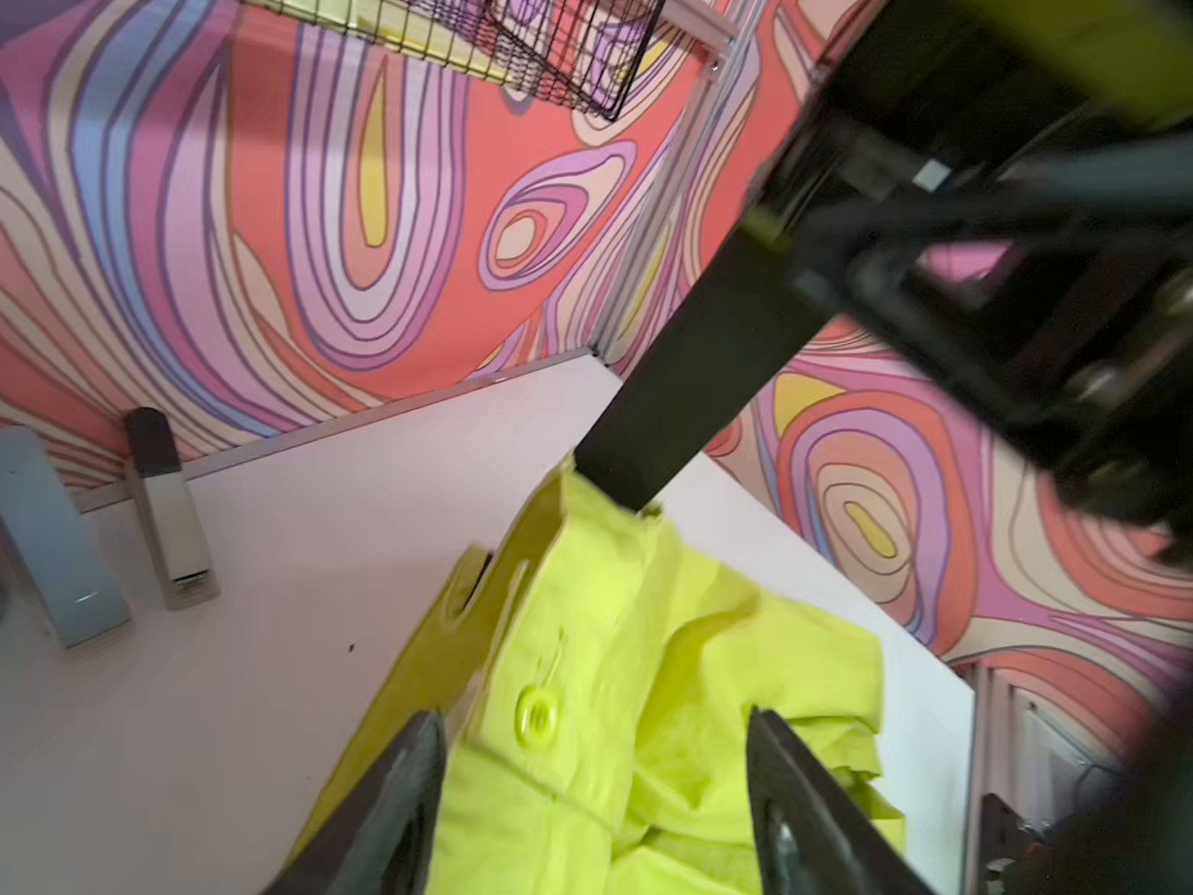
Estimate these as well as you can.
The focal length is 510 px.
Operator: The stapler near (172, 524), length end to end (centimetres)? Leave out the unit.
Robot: 15.6
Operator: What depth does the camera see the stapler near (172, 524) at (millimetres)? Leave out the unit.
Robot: 382
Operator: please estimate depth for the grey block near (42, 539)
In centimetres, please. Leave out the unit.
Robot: 32.6
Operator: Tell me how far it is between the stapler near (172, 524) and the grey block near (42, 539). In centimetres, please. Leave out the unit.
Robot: 6.7
